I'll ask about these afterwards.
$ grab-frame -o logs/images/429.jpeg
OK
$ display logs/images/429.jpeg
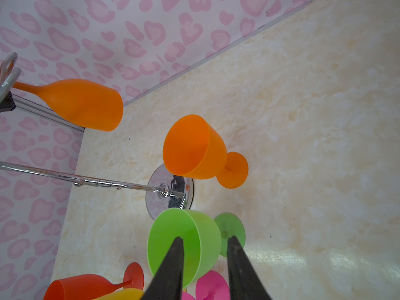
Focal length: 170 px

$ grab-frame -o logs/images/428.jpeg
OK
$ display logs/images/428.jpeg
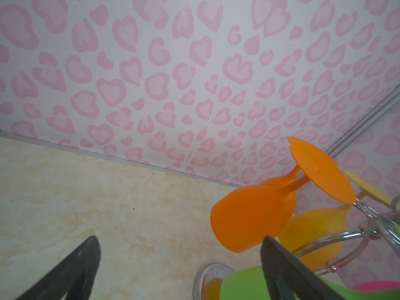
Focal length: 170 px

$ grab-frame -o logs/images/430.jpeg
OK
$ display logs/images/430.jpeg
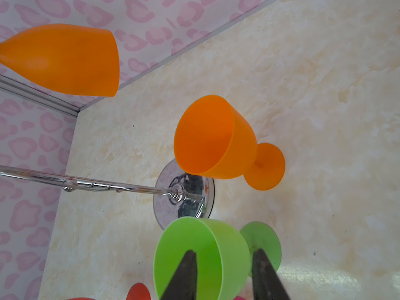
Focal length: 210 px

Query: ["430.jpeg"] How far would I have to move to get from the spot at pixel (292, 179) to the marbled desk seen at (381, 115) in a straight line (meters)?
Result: roughly 0.144 metres
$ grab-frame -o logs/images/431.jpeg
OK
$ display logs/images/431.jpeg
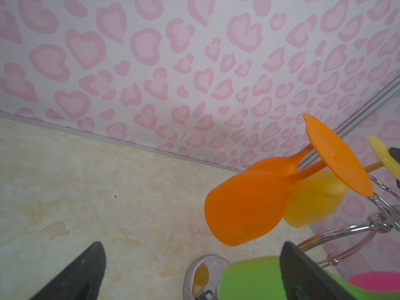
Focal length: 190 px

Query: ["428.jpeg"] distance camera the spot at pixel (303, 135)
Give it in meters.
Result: That's 0.728 metres.
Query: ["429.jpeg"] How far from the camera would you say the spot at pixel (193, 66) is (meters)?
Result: Roughly 0.546 metres from the viewpoint.
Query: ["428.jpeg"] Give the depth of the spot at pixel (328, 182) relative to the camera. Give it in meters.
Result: Maybe 0.190 metres.
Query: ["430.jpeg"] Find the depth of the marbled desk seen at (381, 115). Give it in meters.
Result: Depth: 0.261 metres.
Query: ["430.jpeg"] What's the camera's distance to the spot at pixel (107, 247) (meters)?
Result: The depth is 0.549 metres.
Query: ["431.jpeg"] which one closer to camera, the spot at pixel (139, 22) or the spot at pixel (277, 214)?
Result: The spot at pixel (277, 214).
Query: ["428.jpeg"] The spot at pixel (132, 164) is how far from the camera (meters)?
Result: The depth is 0.521 metres.
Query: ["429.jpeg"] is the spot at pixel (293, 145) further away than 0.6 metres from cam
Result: Nope.
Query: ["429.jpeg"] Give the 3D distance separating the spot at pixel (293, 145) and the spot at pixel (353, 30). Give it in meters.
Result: roughly 0.236 metres
